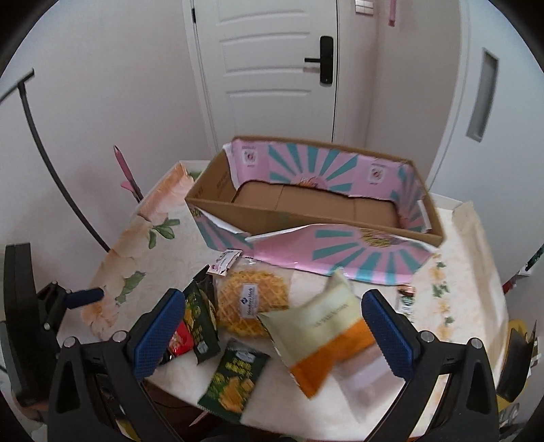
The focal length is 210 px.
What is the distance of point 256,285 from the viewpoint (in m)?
0.236

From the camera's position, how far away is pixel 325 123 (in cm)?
101.3

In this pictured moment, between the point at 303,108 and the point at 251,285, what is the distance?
1060 mm

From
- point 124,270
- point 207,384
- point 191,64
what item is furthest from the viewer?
point 191,64

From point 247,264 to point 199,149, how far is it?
1168 millimetres

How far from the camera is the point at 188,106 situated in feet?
3.198

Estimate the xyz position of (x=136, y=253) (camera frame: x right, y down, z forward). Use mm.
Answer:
(-241, 38, 312)

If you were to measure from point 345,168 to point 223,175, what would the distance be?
198 mm

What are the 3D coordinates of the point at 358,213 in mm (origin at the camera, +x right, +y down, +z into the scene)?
(148, -33, 335)

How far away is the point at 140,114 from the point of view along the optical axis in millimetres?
683

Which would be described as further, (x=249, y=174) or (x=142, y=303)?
(x=249, y=174)

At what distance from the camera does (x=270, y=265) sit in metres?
0.285

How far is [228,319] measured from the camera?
0.220 m

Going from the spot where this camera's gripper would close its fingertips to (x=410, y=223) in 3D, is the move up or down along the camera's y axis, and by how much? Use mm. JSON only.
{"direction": "up", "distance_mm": 49}

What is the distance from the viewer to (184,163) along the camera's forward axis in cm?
42.9

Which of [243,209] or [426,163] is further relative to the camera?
[426,163]

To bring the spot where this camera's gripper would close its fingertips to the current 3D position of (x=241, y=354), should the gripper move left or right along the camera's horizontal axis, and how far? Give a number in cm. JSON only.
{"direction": "left", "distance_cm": 3.5}

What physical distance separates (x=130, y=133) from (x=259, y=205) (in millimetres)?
763

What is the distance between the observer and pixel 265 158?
0.348 meters

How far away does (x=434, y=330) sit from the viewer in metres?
0.197

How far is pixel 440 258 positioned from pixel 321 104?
98.1 centimetres

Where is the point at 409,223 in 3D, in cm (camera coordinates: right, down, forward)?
(20.8, -1.3, 26.7)

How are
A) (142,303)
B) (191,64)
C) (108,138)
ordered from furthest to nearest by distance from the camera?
(191,64), (108,138), (142,303)

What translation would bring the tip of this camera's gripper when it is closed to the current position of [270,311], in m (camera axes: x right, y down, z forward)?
(-0.003, 0.052, 0.092)

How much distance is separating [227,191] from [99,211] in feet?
2.175

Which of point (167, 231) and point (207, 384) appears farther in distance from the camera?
point (167, 231)

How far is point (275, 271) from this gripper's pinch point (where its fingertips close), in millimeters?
152
